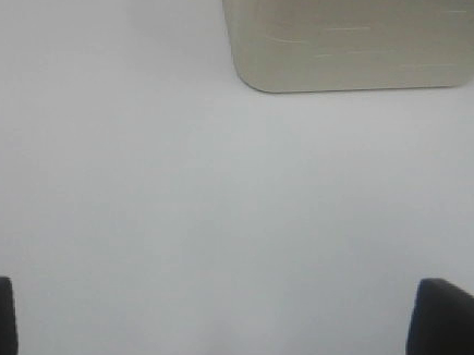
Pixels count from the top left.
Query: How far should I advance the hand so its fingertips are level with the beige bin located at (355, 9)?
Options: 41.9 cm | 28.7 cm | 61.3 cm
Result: 28.7 cm
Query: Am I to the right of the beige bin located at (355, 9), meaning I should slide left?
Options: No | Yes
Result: No
